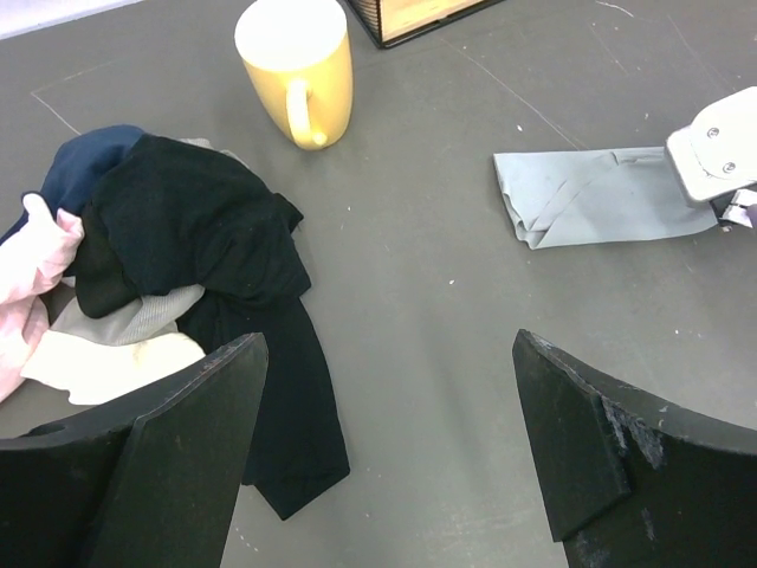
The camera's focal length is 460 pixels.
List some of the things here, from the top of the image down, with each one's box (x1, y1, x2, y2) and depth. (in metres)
yellow mug: [234, 0, 352, 150]; 0.320 m
navy blue cloth: [0, 125, 144, 245]; 0.334 m
black cloth: [91, 135, 349, 518]; 0.305 m
gray folded cloth: [494, 147, 717, 248]; 0.382 m
pink cloth: [0, 194, 84, 401]; 0.311 m
black cloth: [71, 204, 140, 318]; 0.316 m
gray folded cloth: [50, 285, 205, 347]; 0.319 m
cream cloth: [21, 330, 205, 405]; 0.311 m

